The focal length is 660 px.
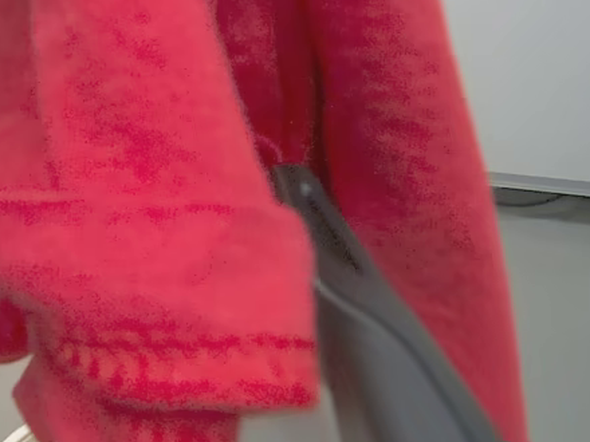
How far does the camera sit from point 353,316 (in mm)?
82

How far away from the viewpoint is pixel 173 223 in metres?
0.070

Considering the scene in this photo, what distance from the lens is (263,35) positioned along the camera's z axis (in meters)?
0.097

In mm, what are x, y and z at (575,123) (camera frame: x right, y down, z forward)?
(279, -101, 733)

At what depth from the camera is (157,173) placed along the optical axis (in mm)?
68

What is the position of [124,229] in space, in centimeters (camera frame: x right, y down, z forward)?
(-1.8, 0.1, 6.8)

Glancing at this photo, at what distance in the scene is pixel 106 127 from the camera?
6.6 centimetres

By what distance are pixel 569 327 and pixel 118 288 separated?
0.744 m

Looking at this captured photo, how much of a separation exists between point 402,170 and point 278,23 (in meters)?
0.029

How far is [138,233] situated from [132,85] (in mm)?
16

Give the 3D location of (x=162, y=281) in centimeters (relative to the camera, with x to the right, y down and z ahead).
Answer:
(-1.4, 0.7, 6.9)

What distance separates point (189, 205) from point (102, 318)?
0.050ft

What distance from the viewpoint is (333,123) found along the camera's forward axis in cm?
10.4

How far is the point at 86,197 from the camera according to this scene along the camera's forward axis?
6.8 cm

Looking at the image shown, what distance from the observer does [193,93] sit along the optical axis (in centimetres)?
6.8

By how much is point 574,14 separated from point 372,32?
2.070ft

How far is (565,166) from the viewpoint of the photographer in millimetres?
774
